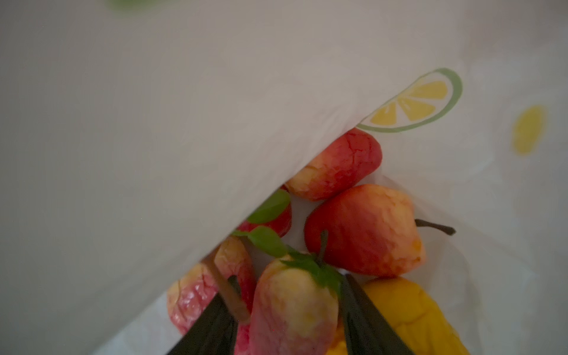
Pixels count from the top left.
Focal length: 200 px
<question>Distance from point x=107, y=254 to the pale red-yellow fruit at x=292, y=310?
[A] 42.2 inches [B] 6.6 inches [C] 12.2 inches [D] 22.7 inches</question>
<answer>B</answer>
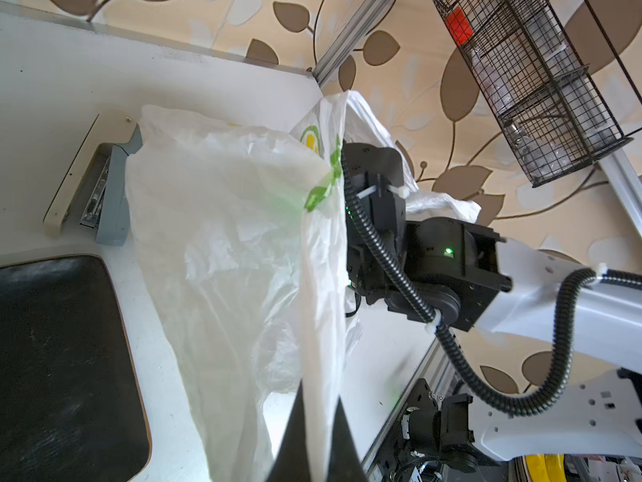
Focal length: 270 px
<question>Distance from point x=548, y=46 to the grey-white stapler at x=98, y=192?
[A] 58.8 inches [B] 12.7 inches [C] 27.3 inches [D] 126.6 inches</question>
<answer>C</answer>
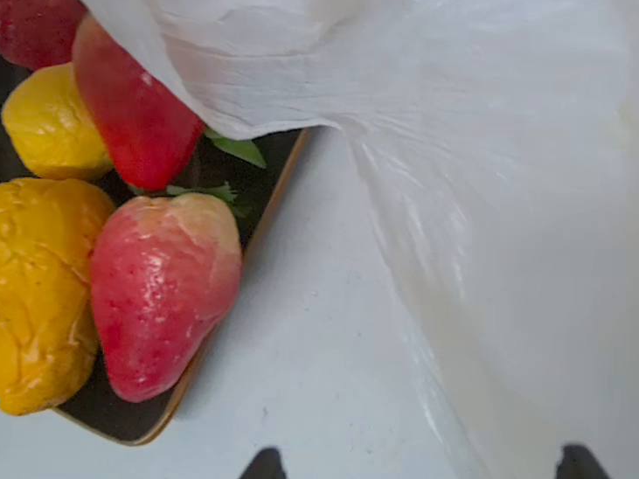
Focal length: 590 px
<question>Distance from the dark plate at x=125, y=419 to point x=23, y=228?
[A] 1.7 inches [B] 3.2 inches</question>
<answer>B</answer>
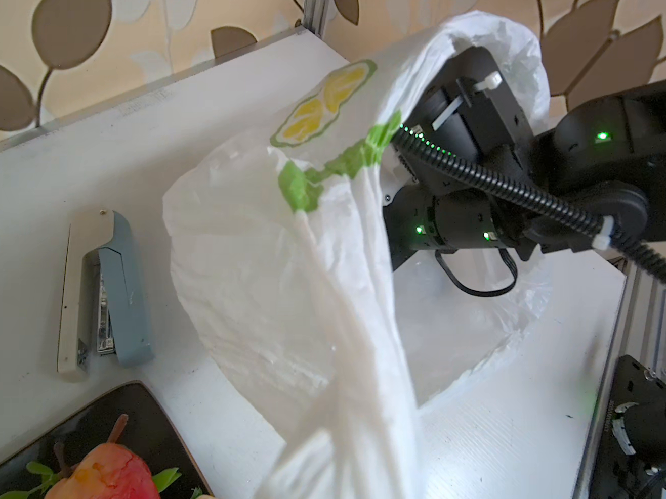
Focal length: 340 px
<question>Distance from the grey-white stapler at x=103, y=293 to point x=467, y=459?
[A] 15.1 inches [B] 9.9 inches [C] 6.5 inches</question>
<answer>A</answer>
